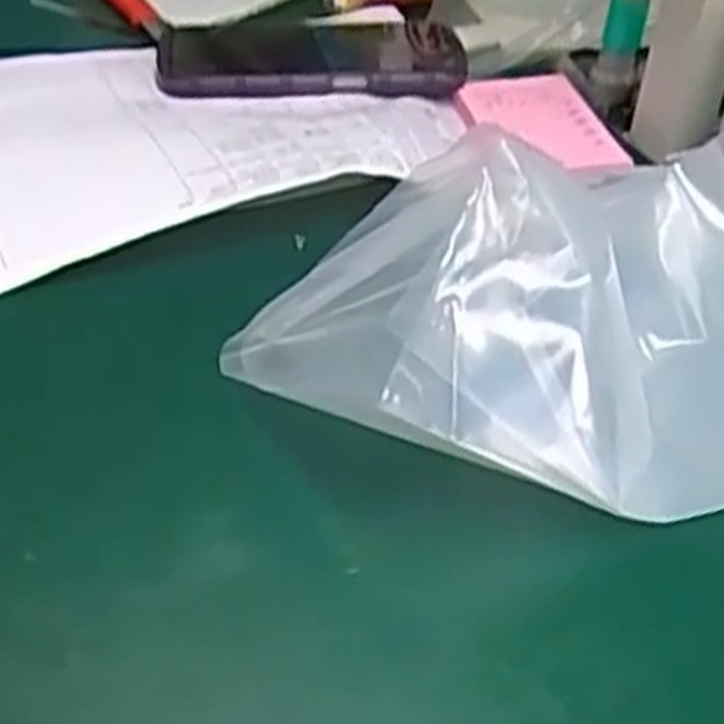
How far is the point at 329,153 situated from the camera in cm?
55.2

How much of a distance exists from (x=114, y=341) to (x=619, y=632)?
0.23m

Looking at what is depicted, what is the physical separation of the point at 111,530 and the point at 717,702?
21.2 cm

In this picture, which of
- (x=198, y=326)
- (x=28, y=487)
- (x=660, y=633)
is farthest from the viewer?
(x=198, y=326)

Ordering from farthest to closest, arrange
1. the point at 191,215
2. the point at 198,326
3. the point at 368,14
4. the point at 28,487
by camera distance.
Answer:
1. the point at 368,14
2. the point at 191,215
3. the point at 198,326
4. the point at 28,487

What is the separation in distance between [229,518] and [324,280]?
10.0 cm

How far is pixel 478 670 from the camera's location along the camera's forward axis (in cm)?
36.5

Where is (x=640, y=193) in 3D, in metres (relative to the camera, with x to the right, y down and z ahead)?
(0.130, -0.078, 0.548)

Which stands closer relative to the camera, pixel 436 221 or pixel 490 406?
pixel 490 406

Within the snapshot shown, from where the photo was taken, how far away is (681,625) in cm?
38.0

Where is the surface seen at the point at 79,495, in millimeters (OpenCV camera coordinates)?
(-104, 49, 415)

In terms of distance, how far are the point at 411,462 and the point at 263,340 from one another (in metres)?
0.09

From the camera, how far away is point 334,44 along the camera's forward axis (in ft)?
2.39

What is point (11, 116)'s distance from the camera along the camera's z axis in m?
0.60

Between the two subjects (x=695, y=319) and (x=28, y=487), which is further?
(x=695, y=319)

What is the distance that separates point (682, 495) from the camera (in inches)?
16.40

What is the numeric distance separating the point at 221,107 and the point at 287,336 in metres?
0.21

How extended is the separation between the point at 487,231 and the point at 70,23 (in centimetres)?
46.2

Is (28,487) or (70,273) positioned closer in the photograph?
(28,487)

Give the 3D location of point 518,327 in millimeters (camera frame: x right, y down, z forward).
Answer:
(51, -11, 381)

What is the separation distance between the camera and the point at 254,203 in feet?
1.74

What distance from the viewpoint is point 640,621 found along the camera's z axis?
378mm

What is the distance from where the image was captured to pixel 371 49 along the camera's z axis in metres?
0.74
